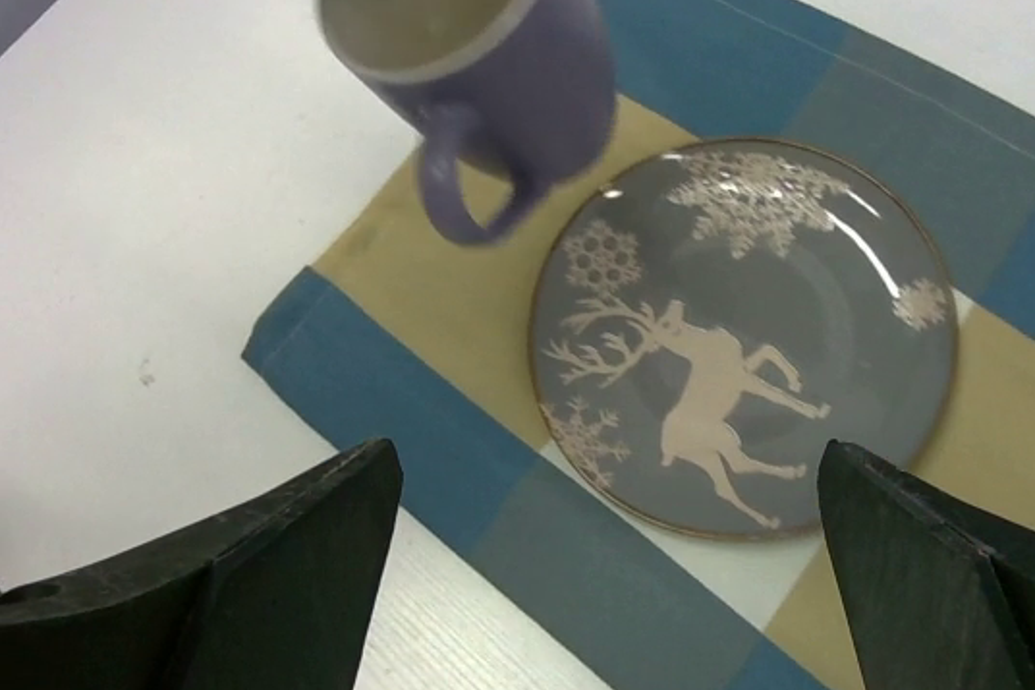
To get to the handle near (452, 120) in this view, which way must the plate near (746, 304) slide, left or right? Left.
Determine whether the handle is down or up from the plate near (746, 304) in the image. Up.
Is the width of the plate near (746, 304) under 310 mm? Yes.
would the plate near (746, 304) travel farther from the camera or closer to it on its way to the handle? Closer.
